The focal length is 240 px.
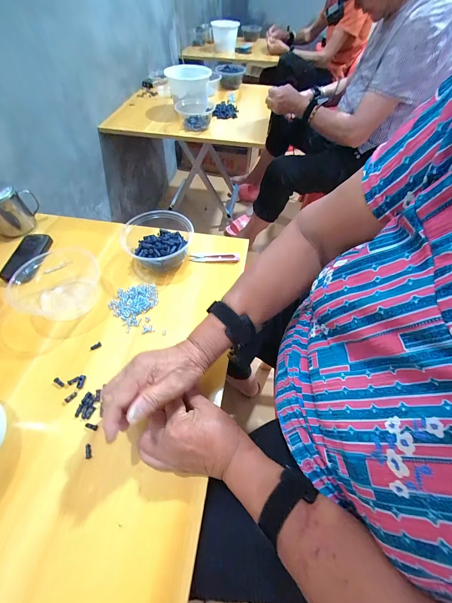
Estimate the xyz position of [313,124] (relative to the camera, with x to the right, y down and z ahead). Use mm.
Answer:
(298, -605, 830)

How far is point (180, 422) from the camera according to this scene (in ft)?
0.924

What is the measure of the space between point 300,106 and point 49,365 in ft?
3.484

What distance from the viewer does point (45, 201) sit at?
1119mm

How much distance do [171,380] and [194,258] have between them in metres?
0.296

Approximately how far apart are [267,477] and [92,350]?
1.015 feet

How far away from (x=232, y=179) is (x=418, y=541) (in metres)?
1.634

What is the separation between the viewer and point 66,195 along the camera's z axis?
3.660 feet

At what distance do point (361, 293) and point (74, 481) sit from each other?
38.9 centimetres

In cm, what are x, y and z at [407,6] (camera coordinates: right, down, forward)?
(49.6, -80.5, 66.4)

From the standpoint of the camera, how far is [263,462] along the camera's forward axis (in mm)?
259

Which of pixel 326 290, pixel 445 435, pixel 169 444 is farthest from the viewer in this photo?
pixel 169 444

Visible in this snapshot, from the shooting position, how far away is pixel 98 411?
0.343 meters

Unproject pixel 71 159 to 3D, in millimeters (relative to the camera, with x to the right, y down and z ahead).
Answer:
(-643, -591, 1014)

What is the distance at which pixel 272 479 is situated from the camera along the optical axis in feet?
0.802

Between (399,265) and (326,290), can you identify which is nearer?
(399,265)

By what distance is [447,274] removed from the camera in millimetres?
147

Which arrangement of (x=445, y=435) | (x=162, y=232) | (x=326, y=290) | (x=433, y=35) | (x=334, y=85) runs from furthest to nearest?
(x=334, y=85) → (x=433, y=35) → (x=162, y=232) → (x=326, y=290) → (x=445, y=435)

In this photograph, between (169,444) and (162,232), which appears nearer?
(169,444)

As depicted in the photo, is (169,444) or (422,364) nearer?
(422,364)

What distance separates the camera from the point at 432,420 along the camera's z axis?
0.510ft

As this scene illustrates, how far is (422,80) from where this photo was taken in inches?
27.55
